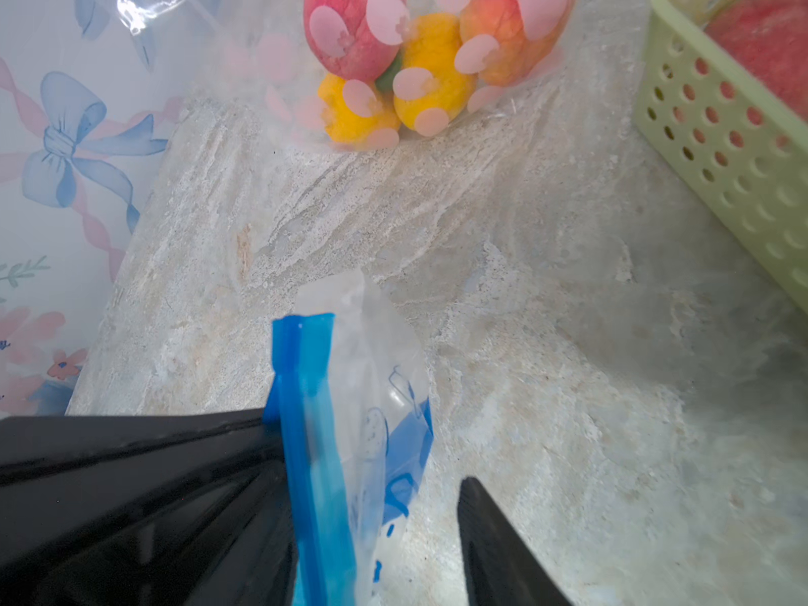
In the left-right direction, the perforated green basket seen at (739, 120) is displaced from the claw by 14.7 cm to the right.
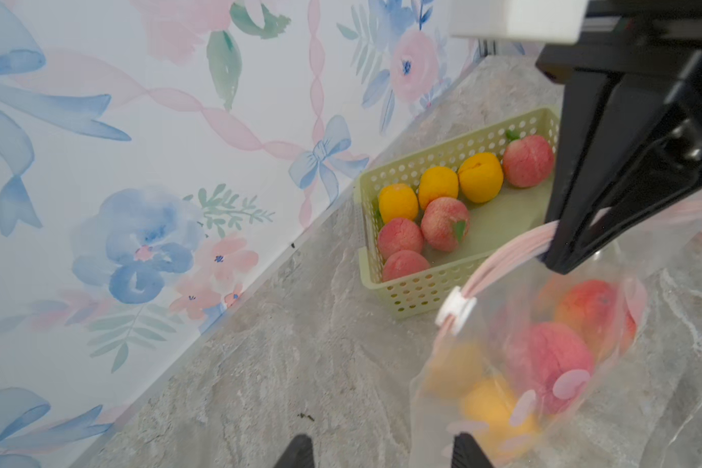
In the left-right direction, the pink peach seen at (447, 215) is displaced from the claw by 8.1 cm to the right.
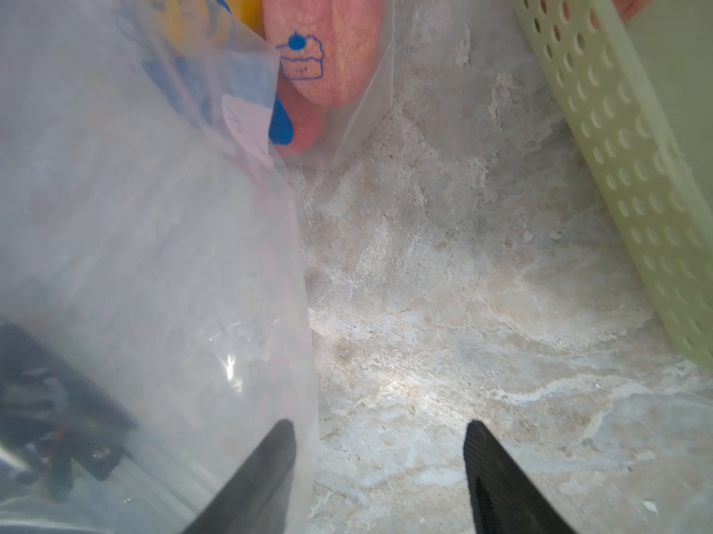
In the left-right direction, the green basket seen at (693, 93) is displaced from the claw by 17.8 cm to the right.
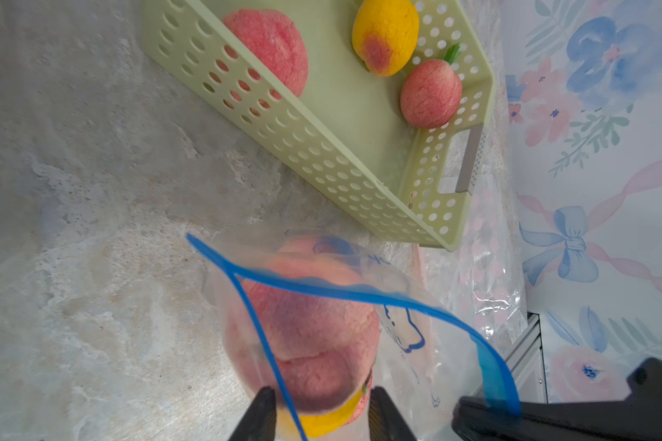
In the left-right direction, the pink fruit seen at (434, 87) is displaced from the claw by 11.9 cm to the right.
